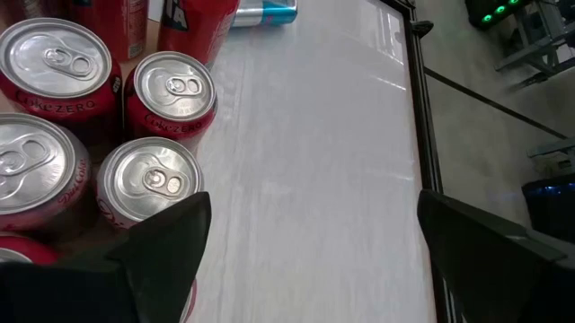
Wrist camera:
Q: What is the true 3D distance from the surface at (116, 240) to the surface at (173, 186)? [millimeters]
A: 114 mm
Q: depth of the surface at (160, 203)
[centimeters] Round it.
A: 17 cm
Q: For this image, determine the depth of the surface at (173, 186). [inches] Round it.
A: 7 in
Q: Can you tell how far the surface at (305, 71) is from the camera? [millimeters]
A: 498 mm
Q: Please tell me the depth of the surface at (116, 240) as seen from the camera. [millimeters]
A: 68 mm
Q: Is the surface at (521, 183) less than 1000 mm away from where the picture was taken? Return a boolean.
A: False
